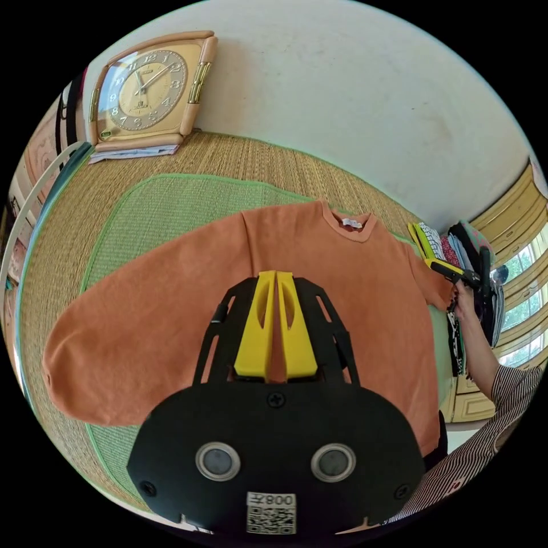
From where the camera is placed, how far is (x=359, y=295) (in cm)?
35.3

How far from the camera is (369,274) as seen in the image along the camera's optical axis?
38.9 cm

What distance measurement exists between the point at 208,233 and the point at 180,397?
0.28 metres

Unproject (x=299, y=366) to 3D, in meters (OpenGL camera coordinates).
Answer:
(0.010, -0.038, -0.064)

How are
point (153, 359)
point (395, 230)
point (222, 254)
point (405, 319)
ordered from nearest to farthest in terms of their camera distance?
point (153, 359)
point (222, 254)
point (405, 319)
point (395, 230)

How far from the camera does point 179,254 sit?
0.25 m

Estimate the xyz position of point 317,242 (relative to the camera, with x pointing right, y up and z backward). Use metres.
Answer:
(0.096, 0.086, -0.365)

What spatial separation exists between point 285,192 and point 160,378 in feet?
1.61

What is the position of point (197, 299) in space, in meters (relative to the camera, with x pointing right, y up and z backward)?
(-0.127, -0.033, -0.236)

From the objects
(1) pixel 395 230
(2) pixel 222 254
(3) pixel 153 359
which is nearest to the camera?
(3) pixel 153 359

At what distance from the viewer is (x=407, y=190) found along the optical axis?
0.66 meters

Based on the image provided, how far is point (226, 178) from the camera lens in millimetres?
354

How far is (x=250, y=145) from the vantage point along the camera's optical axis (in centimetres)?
44.5

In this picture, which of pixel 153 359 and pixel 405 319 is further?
pixel 405 319

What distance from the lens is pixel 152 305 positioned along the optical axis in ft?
0.68

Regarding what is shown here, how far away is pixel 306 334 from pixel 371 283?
38.5 cm

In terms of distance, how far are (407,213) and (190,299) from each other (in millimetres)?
1222

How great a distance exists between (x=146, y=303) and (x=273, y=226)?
10.90 inches

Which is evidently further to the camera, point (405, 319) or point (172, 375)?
point (405, 319)

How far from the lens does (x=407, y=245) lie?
1.717 feet

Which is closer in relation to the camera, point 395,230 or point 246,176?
point 246,176

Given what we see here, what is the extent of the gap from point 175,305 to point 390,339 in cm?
48.6

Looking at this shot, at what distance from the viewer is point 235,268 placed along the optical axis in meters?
0.27
